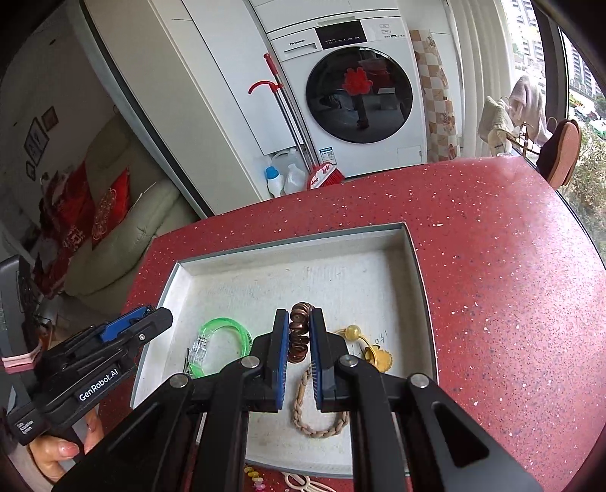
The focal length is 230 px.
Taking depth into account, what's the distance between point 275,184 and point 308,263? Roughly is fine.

937 mm

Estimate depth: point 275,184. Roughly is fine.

1109 mm

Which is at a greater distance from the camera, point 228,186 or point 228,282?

point 228,186

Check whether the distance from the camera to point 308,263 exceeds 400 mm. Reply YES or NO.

NO

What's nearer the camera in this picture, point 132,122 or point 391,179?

point 391,179

